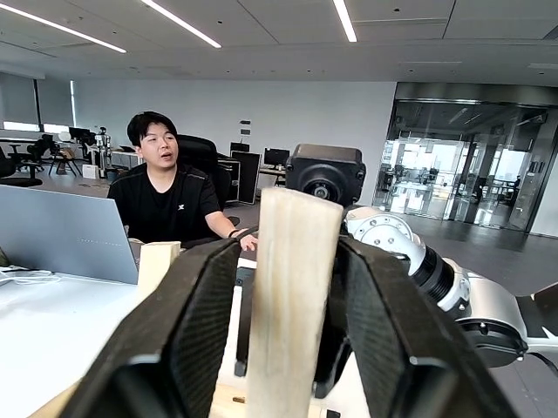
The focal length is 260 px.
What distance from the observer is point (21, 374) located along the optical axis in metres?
0.375

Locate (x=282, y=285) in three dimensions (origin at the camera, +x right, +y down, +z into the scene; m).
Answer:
(-0.001, 0.019, 0.088)

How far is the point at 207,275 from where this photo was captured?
6.7 centimetres

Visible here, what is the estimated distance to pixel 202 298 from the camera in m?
0.062

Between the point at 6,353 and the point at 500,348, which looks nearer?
the point at 500,348

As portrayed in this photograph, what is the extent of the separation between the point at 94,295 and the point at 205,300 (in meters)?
0.672

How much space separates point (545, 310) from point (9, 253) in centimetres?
99.1

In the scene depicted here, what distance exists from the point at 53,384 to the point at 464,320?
0.527 metres

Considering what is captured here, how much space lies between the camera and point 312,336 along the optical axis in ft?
0.289

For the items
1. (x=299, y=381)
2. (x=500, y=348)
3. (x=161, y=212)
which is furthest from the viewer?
(x=161, y=212)

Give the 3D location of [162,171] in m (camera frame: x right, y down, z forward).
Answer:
(-0.525, -0.241, 1.138)

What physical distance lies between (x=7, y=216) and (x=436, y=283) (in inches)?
31.67

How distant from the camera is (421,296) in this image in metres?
0.060

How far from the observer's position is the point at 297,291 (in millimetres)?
87

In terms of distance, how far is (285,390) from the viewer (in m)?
0.098

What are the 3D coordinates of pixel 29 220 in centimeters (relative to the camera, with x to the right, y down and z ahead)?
(-54.4, -1.5, 56.0)

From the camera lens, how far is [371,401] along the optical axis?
63mm

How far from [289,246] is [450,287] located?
0.781ft

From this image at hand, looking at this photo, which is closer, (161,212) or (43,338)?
(43,338)

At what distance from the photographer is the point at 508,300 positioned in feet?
0.868

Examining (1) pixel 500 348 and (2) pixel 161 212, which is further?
(2) pixel 161 212

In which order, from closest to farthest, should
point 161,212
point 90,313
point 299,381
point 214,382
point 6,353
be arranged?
point 214,382 < point 299,381 < point 6,353 < point 90,313 < point 161,212
